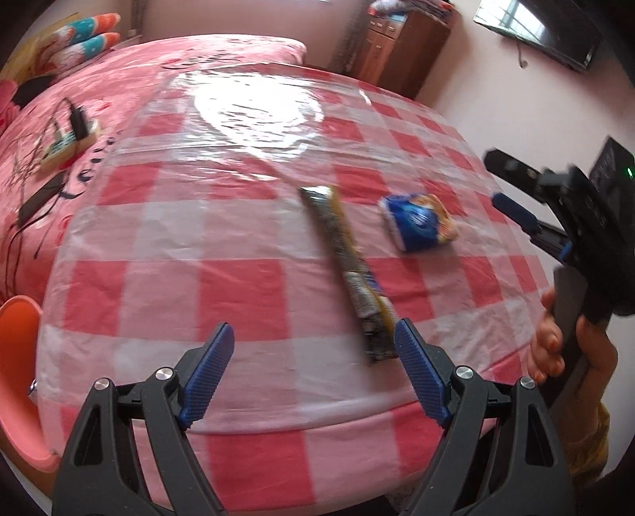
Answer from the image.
lens-to-plastic cover located at (x=258, y=107) distance ... 0.27m
d(the plastic cover located at (x=258, y=107), the long wrapper located at (x=349, y=270)) ... 0.26m
the long wrapper located at (x=349, y=270) z-depth ... 0.16m
the surface at (x=246, y=83) depth from viewpoint ... 0.31m
Euclidean the surface at (x=246, y=83)–the surface at (x=336, y=281) ... 0.36m
lens-to-surface at (x=445, y=69) distance ... 0.95m
